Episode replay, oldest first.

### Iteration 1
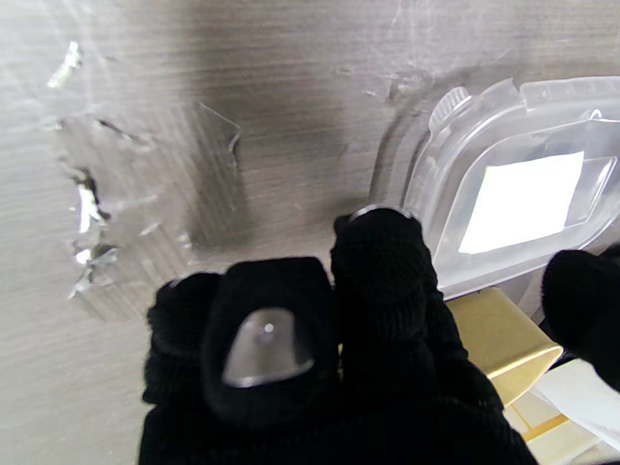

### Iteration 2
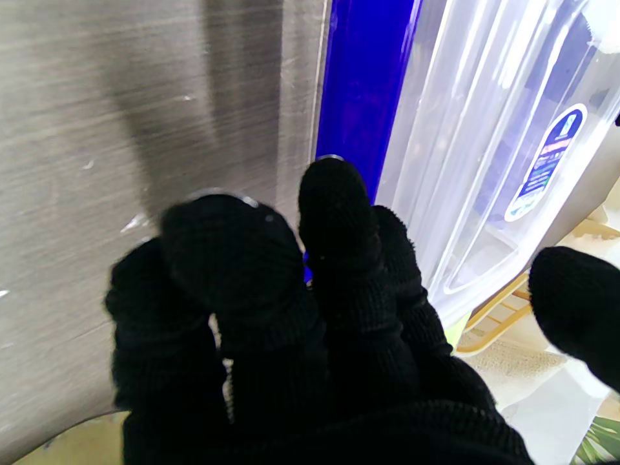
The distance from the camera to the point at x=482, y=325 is 54.2 centimeters.
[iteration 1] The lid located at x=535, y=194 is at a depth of 18.5 centimeters.
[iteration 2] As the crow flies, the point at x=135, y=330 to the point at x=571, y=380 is 58.3 centimeters.
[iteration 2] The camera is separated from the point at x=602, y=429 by 39.6 centimeters.
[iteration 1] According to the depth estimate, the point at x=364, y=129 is 12.5 centimeters from the camera.
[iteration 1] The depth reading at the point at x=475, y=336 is 21.6 centimeters.
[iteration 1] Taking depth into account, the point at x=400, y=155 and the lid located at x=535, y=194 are 10.3 centimeters apart.
